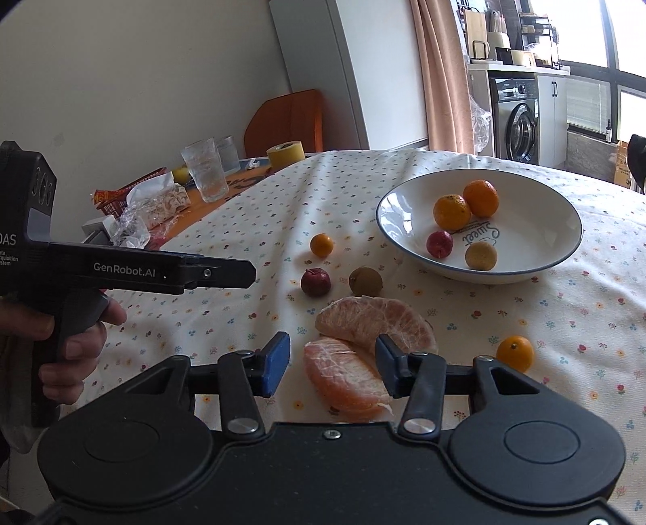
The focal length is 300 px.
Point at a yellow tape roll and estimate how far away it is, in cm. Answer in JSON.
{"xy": [283, 155], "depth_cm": 61.4}
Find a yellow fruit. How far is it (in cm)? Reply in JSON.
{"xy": [514, 352], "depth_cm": 15.3}
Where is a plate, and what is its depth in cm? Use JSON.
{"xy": [535, 230], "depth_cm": 25.6}
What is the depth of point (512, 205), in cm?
29.3
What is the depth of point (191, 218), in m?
0.527
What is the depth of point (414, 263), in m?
0.274
